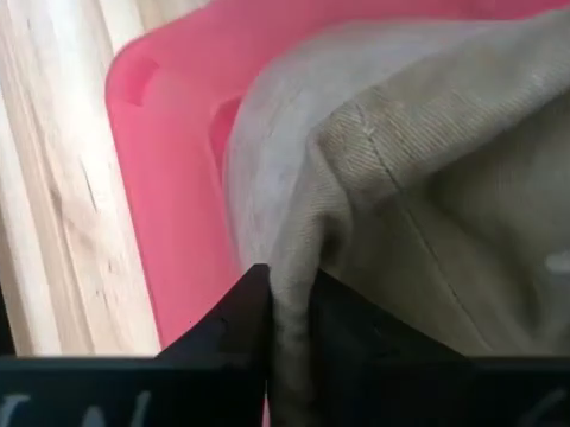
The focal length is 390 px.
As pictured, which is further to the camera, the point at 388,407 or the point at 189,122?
the point at 189,122

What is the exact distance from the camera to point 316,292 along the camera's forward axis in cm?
8.6

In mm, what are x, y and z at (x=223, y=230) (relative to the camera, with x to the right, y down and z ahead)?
(-32, 9, 200)

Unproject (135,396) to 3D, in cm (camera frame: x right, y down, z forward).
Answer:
(-1.4, 1.7, 3.4)

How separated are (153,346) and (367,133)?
187mm

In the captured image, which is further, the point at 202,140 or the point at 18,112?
the point at 18,112

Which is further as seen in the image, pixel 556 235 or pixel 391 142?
pixel 556 235

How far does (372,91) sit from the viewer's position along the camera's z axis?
86 mm

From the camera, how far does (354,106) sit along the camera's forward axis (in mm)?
85

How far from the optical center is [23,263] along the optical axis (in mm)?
241

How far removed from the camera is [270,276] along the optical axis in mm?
89

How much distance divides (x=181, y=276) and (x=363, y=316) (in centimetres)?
14.4

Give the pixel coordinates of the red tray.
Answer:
(165,178)

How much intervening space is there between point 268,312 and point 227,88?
148mm

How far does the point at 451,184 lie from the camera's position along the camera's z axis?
140 millimetres

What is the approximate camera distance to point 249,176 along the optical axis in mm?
133

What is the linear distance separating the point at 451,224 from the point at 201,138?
129mm

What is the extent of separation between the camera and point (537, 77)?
0.084m
